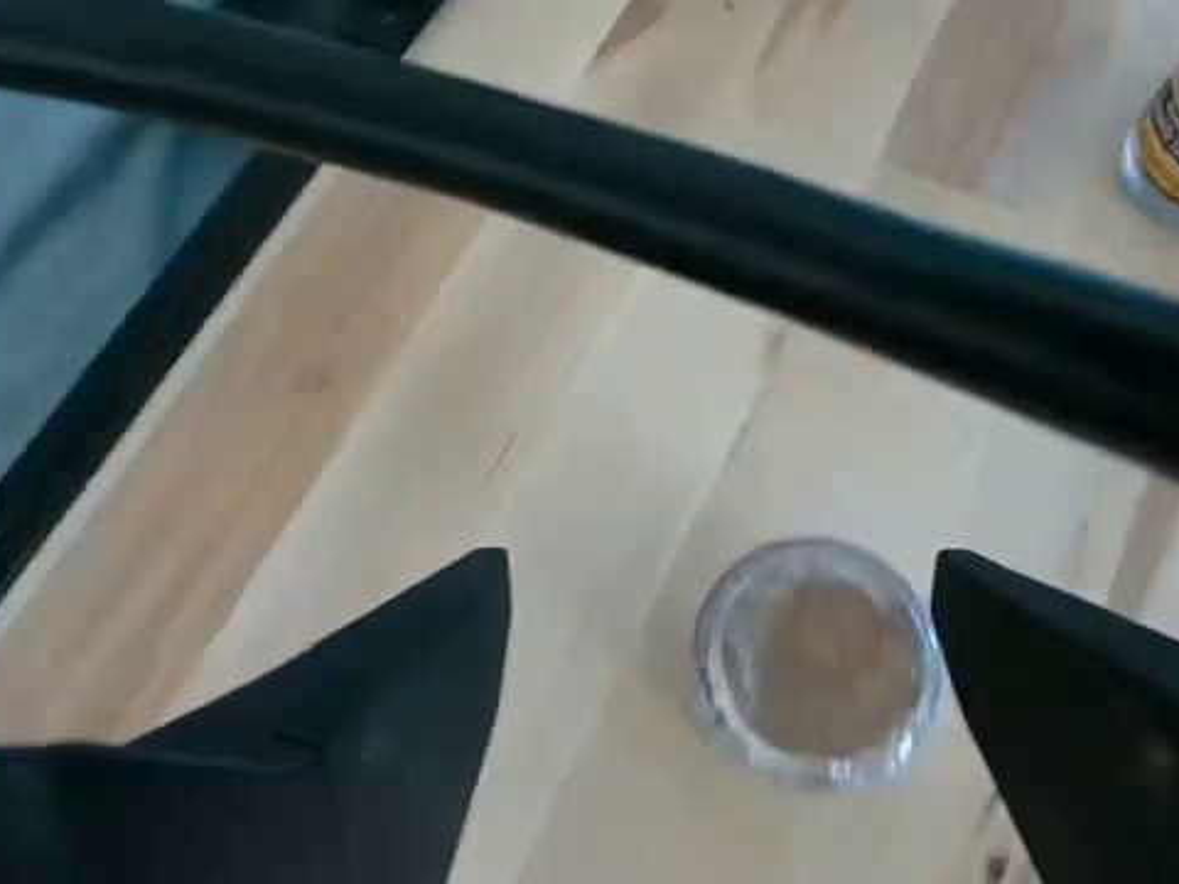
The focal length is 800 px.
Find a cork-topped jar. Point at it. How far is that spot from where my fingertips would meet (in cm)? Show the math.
Where the fingertips would meet: pixel (725, 580), depth ≈ 10.9 cm
Cork-topped jar: pixel (816, 656), depth ≈ 17.8 cm
Forward = object depth - fingertip depth = 17.8 - 10.9 = 6.9 cm
Right of the fingertips ≈ 2.7 cm
Down from the fingertips ≈ 2.9 cm
Distance = sqrt(forward^2 + right^2 + down^2) = sqrt(6.9^2 + 2.7^2 + 2.9^2) = 8.0 cm
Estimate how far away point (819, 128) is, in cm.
22.4
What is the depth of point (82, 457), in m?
0.206
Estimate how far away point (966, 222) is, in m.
0.211
